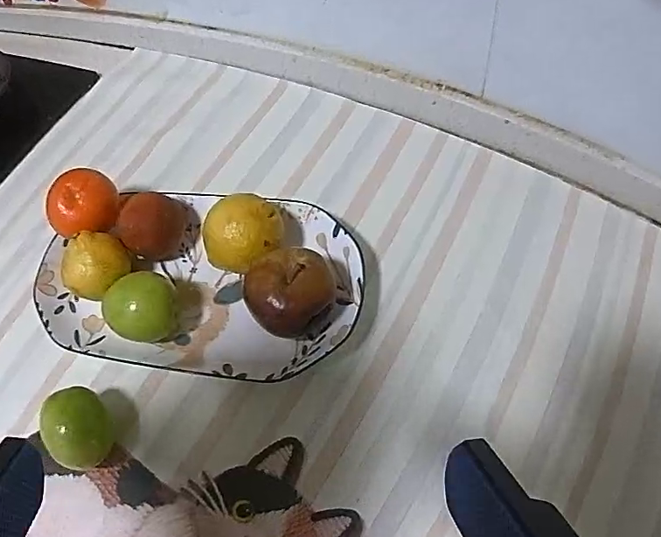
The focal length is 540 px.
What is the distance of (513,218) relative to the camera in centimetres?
46.1

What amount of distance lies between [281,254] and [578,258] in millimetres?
260

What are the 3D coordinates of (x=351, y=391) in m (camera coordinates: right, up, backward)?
(0.017, -0.089, -0.388)

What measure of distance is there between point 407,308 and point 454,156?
16.8 cm

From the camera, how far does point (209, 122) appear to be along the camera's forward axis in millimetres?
536

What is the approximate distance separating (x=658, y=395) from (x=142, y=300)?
1.356 feet

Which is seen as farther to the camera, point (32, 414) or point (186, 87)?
point (186, 87)

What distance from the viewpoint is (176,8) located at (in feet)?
1.808

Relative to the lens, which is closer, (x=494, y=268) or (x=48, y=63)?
(x=494, y=268)

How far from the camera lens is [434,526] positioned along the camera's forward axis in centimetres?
33.5

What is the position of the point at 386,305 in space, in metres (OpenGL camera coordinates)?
(0.044, -0.029, -0.423)

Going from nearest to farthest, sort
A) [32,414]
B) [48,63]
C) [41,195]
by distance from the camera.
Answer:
[32,414] → [41,195] → [48,63]

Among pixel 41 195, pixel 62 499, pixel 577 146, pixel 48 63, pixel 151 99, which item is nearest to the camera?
pixel 62 499

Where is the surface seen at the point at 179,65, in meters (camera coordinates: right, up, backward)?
(-0.171, 0.244, -0.592)

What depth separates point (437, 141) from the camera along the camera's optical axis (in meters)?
0.509

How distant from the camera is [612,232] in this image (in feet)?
1.479

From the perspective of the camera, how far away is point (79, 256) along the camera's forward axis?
15.07 inches

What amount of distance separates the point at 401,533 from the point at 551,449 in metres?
0.126

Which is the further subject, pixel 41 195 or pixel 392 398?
pixel 41 195

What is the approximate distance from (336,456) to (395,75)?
0.348m

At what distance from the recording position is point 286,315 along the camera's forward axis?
14.16 inches

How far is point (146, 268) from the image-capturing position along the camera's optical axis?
1.436ft

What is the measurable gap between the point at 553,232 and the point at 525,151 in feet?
0.274
